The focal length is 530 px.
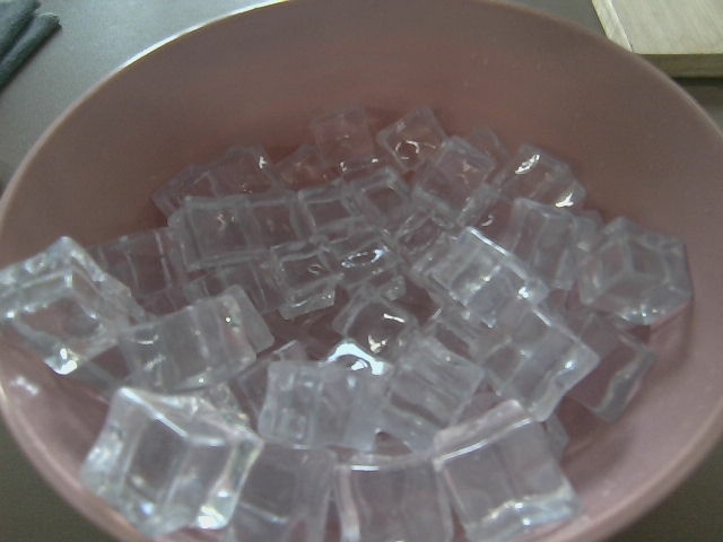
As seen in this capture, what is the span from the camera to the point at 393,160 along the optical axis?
0.235 metres

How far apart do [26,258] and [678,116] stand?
0.692ft

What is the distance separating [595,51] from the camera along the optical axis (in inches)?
7.30

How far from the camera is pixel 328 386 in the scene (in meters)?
0.141

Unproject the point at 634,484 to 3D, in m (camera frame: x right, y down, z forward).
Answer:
(0.063, 0.049, 0.122)

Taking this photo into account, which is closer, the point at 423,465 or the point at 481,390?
the point at 423,465

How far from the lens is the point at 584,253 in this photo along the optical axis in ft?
0.600

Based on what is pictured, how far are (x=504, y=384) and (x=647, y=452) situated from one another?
4.0 cm

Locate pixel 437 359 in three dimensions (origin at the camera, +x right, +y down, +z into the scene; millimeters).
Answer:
(22, 24, 150)

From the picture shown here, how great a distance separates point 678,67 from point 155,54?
287mm

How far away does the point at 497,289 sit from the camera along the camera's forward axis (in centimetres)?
17.7

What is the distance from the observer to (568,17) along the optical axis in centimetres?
35.6

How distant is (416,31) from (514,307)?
4.70 inches

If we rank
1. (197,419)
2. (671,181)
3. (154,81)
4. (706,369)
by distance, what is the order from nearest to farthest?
(197,419), (706,369), (671,181), (154,81)

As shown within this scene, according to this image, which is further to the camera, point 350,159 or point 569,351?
point 350,159

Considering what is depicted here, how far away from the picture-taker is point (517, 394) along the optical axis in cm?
15.3

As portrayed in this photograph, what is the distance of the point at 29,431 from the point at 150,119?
12.8 centimetres

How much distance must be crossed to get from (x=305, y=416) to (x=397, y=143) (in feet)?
0.457

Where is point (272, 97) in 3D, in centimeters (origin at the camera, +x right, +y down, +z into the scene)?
(-3.8, -7.6, 22.5)

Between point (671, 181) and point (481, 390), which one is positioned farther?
point (671, 181)

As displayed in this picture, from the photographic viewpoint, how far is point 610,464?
0.457ft

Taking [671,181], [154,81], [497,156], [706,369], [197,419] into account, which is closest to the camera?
[197,419]

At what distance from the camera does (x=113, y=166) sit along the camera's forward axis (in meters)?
0.196
